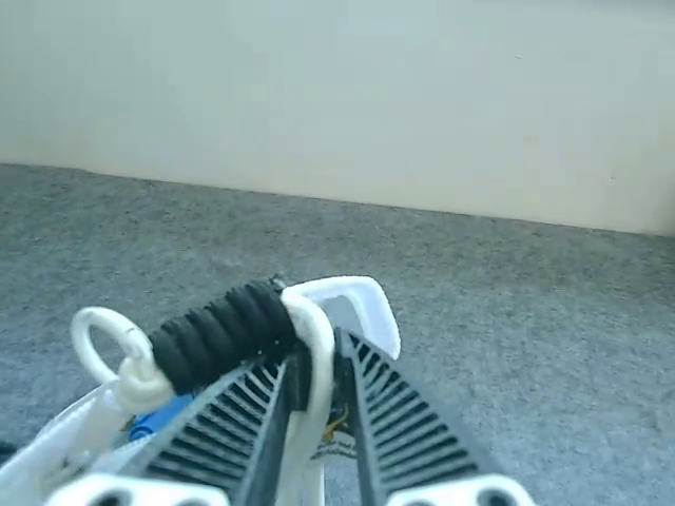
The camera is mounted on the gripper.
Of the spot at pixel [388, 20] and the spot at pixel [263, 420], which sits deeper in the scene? spot at pixel [388, 20]
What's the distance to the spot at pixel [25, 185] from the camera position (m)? 0.497
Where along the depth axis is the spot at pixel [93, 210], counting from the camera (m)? 0.468
